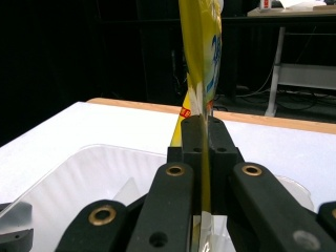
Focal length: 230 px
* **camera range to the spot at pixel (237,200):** 7 cm.
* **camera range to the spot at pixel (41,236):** 21 cm.
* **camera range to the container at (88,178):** 26 cm.
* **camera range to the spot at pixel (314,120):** 153 cm.
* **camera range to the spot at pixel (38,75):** 126 cm.
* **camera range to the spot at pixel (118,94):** 163 cm.
